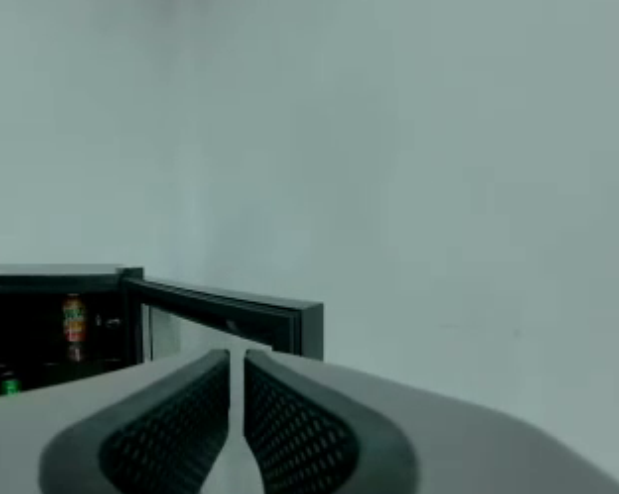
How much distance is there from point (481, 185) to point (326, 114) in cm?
37.3

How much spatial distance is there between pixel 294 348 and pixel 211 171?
80.6cm

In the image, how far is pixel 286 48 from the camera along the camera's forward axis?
724 mm

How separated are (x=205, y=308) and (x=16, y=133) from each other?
844mm

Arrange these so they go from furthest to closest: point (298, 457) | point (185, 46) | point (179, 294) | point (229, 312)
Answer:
point (185, 46) → point (179, 294) → point (229, 312) → point (298, 457)

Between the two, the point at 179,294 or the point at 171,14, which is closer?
the point at 179,294

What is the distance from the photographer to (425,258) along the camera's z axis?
0.578 metres

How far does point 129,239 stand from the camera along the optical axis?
0.882 meters

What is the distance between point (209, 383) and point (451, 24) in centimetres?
70.7

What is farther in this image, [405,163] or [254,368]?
[405,163]

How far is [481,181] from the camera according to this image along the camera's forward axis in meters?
0.513

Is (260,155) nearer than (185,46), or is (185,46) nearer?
(260,155)

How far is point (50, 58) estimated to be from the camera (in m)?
0.610

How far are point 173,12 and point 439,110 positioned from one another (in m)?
1.161

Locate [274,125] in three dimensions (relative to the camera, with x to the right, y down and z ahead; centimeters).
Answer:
(-8.6, -32.6, 76.4)

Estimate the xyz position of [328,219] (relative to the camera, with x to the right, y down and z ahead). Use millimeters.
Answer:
(44, -63, 693)

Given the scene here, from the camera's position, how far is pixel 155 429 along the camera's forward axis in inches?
2.63

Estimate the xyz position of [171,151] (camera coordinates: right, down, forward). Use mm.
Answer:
(-491, -342, 964)

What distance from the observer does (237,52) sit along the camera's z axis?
831mm

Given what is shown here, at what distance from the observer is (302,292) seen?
74.2cm

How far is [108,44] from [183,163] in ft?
1.778

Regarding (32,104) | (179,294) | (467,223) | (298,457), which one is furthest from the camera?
(32,104)

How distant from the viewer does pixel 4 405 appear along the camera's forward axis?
49mm
